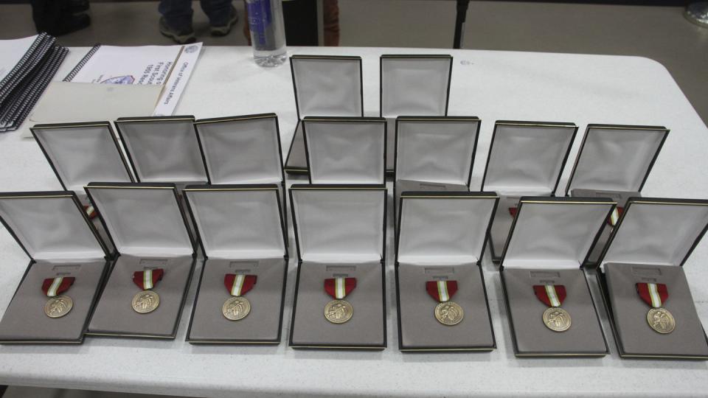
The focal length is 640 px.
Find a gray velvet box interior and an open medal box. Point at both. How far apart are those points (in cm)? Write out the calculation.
Gray velvet box interior: at (125, 291), depth ≈ 69.2 cm
Open medal box: at (338, 267), depth ≈ 70.5 cm
Difference across the image ≈ 23.2 cm
Depth difference = 70.5 - 69.2 = 1.3 cm
Total distance = √(difference across the image² + depth difference²) = √(23.2² + 1.3²) = 23.2 cm
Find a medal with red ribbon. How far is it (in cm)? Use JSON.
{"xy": [657, 306], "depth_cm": 66.5}
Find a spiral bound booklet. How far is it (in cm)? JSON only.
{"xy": [141, 69], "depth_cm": 107.5}
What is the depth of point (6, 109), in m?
0.974
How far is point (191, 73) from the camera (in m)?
1.074
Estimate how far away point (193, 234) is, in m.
0.731
